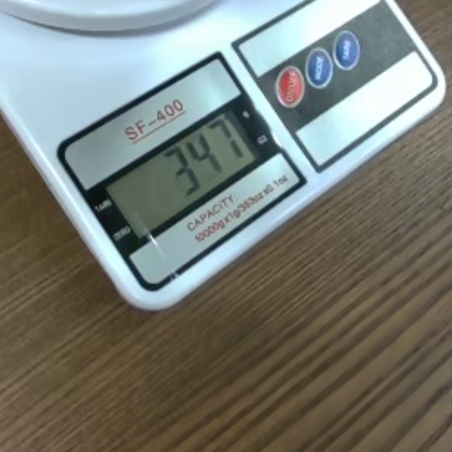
will need to grip the display @ [192, 163], how wide is it
Use centimeters.
Answer: 2.0
Can u tell how long the display @ [192, 163] is
Use centimeters.
Answer: 4.9
How long would a straight line from the scale @ [205, 78] to the display @ [192, 163] be? Use centimeters.
Answer: 3.1
